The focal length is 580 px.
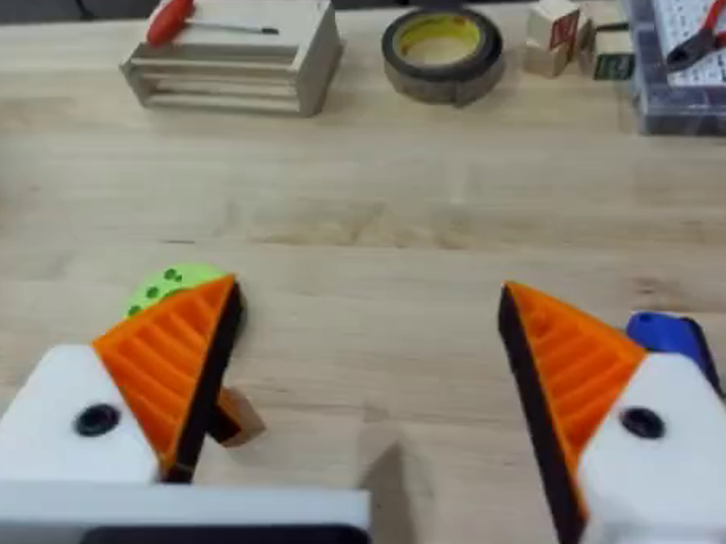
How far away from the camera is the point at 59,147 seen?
0.572 meters

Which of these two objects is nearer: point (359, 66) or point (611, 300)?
point (611, 300)

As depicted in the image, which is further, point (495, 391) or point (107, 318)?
point (107, 318)

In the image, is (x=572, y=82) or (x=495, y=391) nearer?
(x=495, y=391)

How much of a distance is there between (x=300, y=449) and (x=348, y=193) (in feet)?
0.702

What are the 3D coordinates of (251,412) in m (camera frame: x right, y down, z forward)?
(-0.077, 0.096, 0.400)

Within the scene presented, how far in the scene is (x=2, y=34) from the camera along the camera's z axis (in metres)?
0.701

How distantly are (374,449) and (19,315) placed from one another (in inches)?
12.19

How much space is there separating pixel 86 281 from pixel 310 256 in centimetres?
18.7

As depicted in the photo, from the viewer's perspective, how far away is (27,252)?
1.651ft

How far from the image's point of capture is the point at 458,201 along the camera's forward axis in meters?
0.472

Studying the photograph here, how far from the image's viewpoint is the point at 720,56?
1.545ft

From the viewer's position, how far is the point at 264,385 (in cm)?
40.9

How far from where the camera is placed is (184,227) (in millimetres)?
496

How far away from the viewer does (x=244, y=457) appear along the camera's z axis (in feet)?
1.262

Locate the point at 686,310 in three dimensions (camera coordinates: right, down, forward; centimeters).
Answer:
(21.9, 2.6, 39.8)

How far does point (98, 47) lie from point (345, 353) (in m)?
0.494
